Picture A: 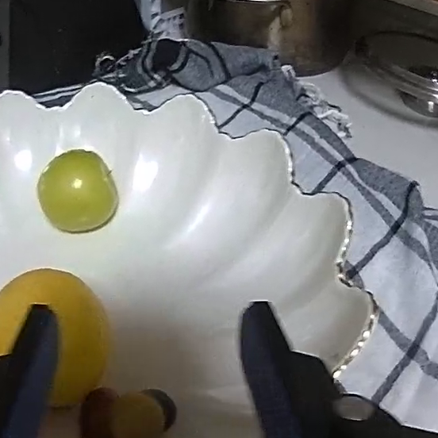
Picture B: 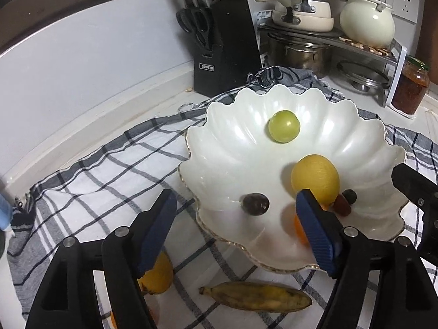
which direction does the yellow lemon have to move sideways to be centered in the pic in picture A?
right

